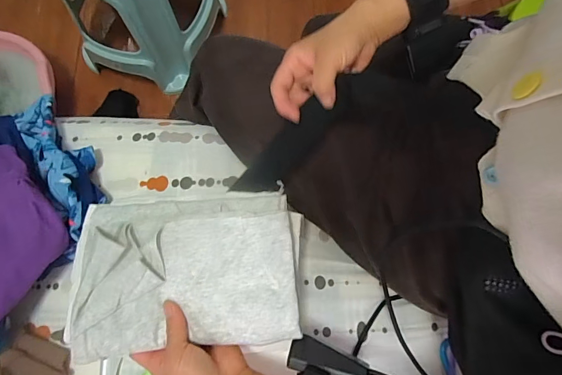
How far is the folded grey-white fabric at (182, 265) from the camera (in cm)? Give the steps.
Endpoints: (71, 286), (295, 265)
Real size ≈ 21.3 cm
Size in the image = √((295 − 71)² + (286 − 265)²) = 225 px
Focal length ≈ 370 px
Depth = focal length × real size ÷ size in the image = 370 × 21.3 ÷ 225 = 35.0 cm
